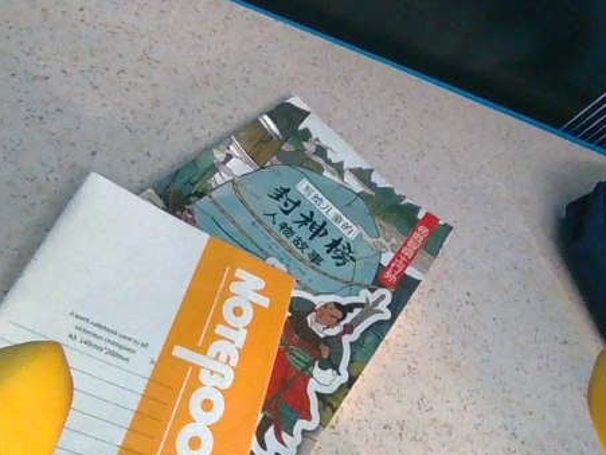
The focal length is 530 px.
A bar sliding in from the right side of the image would reach which one last, the illustrated book at pixel x=321, y=251 or the orange-and-white notebook at pixel x=161, y=360? the orange-and-white notebook
If this image is rotated 90 degrees clockwise, would the orange-and-white notebook at pixel x=161, y=360 end up above or below the gripper? above
